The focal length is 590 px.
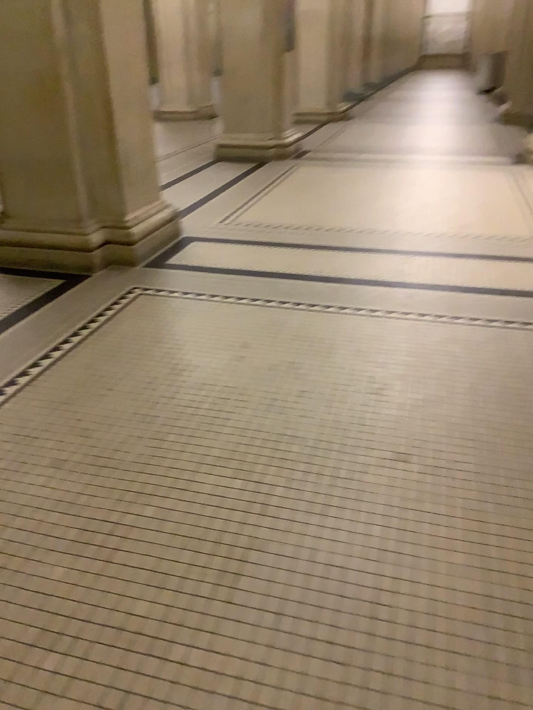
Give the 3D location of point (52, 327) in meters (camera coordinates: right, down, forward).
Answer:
(-1.04, -0.10, 2.88)

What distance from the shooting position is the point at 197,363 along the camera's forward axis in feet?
8.21

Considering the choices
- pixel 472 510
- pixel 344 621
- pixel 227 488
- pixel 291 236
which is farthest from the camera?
pixel 291 236

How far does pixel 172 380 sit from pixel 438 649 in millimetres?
1431

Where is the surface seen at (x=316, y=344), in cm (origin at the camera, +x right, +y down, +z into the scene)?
(23, -1, 262)

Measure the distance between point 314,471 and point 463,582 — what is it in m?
0.55

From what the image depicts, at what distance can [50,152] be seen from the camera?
348cm

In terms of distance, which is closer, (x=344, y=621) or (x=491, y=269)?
(x=344, y=621)

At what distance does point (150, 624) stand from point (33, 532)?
1.60ft

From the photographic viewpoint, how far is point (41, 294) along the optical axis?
10.8 feet

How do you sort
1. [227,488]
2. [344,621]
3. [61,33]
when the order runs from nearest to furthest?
1. [344,621]
2. [227,488]
3. [61,33]

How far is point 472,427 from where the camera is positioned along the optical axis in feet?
6.64

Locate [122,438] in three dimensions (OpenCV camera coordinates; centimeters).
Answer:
(-50, 31, 203)

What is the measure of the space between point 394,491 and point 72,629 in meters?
0.94

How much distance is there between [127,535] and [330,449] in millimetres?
698

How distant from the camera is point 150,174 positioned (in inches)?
145

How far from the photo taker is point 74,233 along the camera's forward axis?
142 inches

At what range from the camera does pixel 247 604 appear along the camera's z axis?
141 centimetres

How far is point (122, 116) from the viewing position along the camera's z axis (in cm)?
343

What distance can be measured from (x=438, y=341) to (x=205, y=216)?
2.47 meters

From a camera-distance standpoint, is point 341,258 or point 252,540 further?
point 341,258

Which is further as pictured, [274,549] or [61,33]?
[61,33]

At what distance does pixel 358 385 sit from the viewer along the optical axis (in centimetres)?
229
